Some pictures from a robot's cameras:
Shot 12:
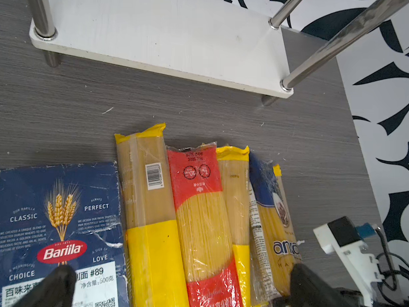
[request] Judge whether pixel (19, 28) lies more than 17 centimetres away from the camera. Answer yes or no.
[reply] Yes.
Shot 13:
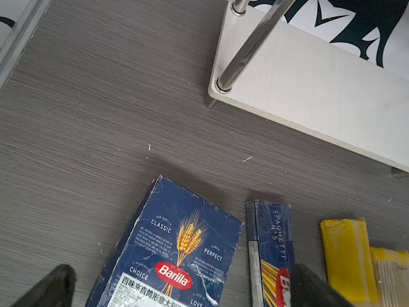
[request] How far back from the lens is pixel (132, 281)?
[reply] I'd say 25.3 centimetres.
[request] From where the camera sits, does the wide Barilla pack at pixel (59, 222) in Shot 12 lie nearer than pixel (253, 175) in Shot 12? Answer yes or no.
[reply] Yes.
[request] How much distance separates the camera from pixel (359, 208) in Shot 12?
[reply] Somewhere near 61.8 centimetres.
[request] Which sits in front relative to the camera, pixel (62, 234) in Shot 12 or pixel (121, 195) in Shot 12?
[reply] Pixel (62, 234) in Shot 12 is in front.
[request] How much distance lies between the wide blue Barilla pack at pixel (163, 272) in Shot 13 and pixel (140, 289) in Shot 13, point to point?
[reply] The distance is about 3.1 centimetres.
